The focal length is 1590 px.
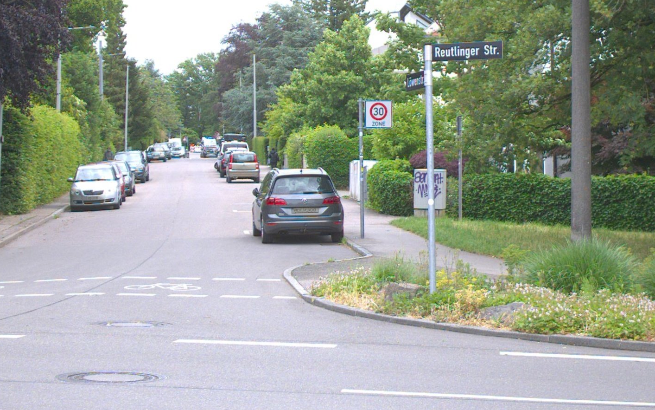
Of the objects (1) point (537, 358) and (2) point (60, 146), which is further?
(2) point (60, 146)

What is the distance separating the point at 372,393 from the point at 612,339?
4.65 meters

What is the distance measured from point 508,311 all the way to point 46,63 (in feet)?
99.5

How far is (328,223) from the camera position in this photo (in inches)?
1308

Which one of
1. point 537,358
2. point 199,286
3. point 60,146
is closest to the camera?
point 537,358

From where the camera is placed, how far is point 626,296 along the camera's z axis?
17.0 metres

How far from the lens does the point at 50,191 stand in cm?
5396

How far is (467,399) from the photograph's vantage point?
11316mm

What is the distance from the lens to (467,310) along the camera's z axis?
1712 centimetres

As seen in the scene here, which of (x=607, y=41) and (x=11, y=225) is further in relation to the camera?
(x=11, y=225)

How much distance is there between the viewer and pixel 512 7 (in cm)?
3074

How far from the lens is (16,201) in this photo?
4907cm

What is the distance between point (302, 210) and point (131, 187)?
21341mm

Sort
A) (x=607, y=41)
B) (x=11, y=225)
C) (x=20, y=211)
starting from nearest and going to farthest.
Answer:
(x=607, y=41) < (x=11, y=225) < (x=20, y=211)

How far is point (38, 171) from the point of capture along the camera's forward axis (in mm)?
49626

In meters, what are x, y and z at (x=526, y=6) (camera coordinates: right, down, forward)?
(3.80, -3.77, 30.37)

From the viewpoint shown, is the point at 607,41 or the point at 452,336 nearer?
the point at 452,336

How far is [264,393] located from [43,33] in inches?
1310

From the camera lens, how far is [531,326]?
633 inches

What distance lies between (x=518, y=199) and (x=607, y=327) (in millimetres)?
27749

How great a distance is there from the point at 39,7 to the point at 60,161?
1198cm

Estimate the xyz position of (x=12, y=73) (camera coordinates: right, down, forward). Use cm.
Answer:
(-866, -360, 4363)

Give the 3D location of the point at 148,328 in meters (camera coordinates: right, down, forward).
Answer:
(-1.83, 1.25, 16.25)
